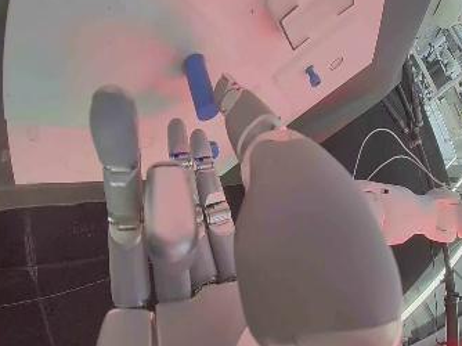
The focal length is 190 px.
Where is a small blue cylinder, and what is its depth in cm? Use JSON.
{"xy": [199, 83], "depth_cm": 11.8}
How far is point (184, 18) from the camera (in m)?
0.105
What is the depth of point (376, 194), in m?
0.333
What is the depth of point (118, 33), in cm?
8.7
